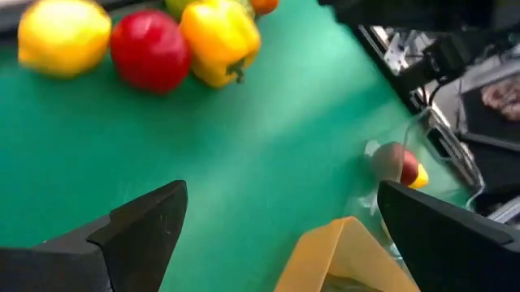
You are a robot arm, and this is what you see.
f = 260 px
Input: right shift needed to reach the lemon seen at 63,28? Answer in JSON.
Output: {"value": false}
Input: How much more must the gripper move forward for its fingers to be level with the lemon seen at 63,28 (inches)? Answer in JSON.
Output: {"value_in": 4}
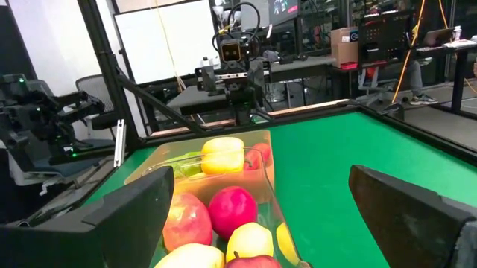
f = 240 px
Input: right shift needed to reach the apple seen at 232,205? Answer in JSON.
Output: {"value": false}
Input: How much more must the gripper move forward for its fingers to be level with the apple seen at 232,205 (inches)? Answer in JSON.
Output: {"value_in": 7}
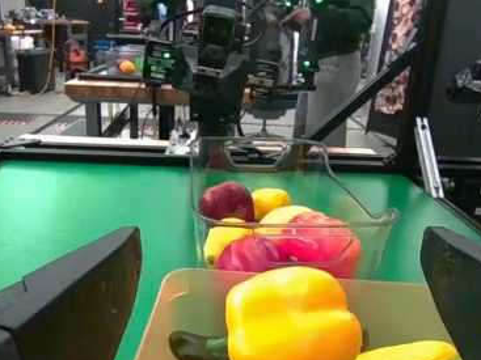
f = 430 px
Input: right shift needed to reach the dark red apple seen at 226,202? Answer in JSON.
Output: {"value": false}
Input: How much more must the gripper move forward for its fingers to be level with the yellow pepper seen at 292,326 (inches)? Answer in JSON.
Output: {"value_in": 4}
